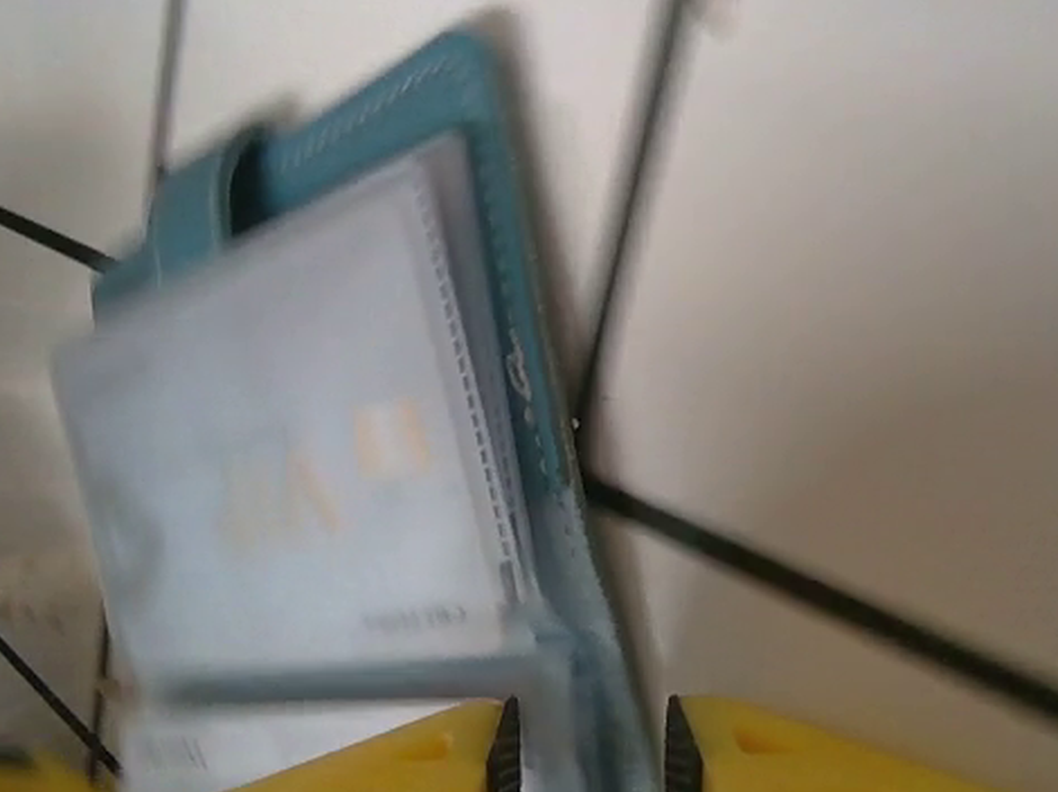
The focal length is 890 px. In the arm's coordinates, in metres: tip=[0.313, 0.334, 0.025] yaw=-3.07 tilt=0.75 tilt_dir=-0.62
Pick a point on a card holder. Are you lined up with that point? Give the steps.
Card holder: pixel (305, 455)
Where the gripper would land if lowered vertically: (660, 709)
Gap right in the picture ≈ -0.052 m
Gap up in the picture ≈ 0.030 m
Picture right, in the arm's axes = (cos(yaw), sin(yaw)) = (cos(-3.07), sin(-3.07)) = (-0.997, -0.072)
Picture up, in the arm's axes = (-sin(yaw), cos(yaw)) = (0.072, -0.997)
Move = gap right * picture right + gap up * picture up = -0.052 * (-0.997, -0.072) + 0.030 * (0.072, -0.997) = (0.054, -0.026) m
New position = tip + move = (0.313, 0.334) + (0.054, -0.026) = (0.367, 0.308) m
Distance to move = sqrt(0.054^2 + (-0.026)^2) = 0.060 m
Lined up (within 0.02 m)? 0.060 >= 0.02, so no
